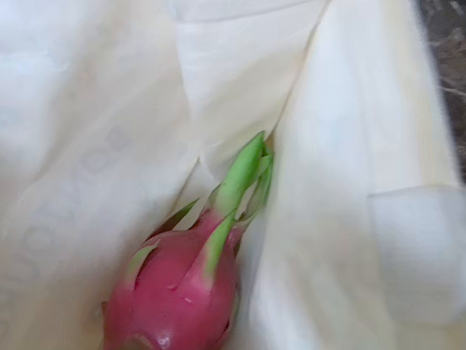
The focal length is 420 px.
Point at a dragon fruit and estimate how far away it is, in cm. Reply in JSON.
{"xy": [172, 303], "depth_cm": 26.8}
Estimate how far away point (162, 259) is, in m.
0.279
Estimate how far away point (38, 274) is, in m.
0.278
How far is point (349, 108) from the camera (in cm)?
14.6
